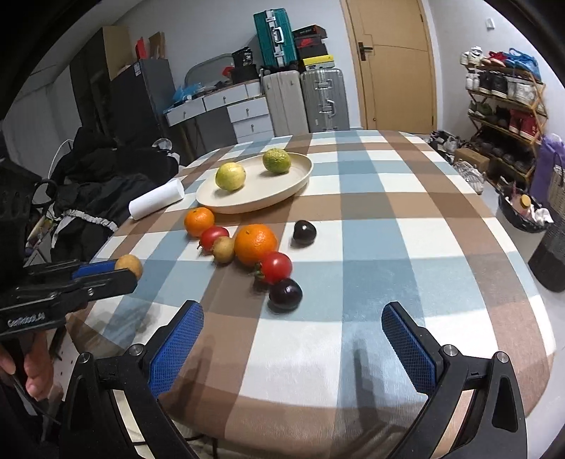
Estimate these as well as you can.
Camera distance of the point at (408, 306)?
About 5.8 in
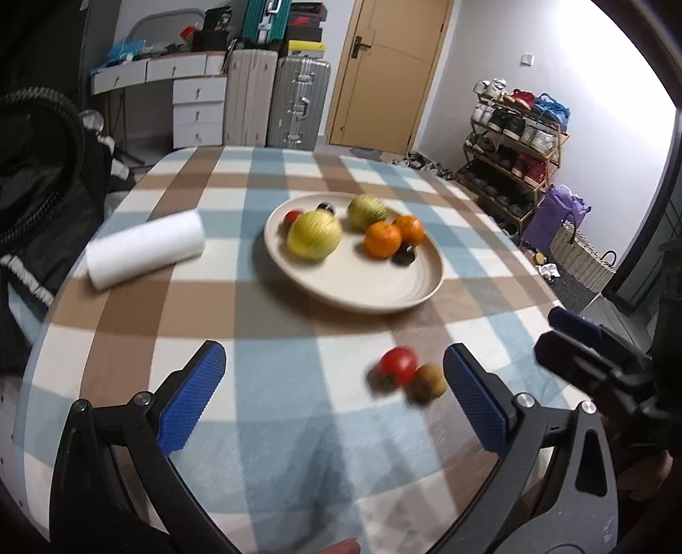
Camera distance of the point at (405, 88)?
About 77.6 in
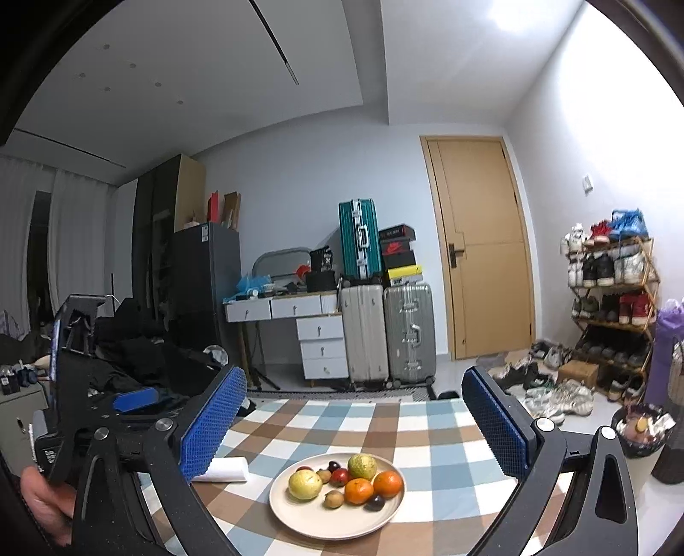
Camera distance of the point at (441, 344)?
About 89.9 in
